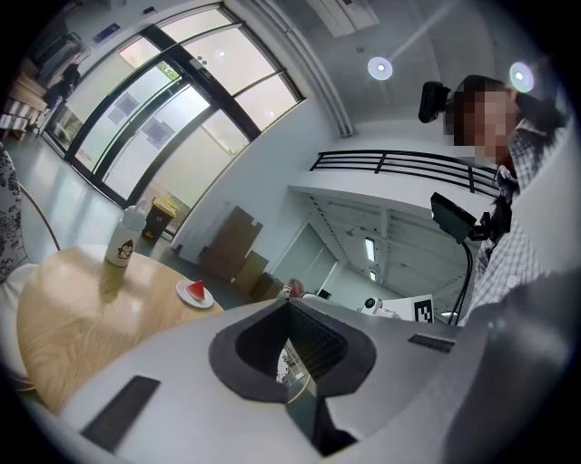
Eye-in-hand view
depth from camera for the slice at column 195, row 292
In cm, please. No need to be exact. 41 centimetres
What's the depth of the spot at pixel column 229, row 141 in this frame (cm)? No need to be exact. 216 centimetres
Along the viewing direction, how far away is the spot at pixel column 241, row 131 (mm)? 2222 millimetres
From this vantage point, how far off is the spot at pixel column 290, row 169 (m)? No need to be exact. 2.76 metres
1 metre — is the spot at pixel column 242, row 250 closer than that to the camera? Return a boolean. false
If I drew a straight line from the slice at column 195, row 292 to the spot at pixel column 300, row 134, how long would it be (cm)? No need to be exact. 332 centimetres
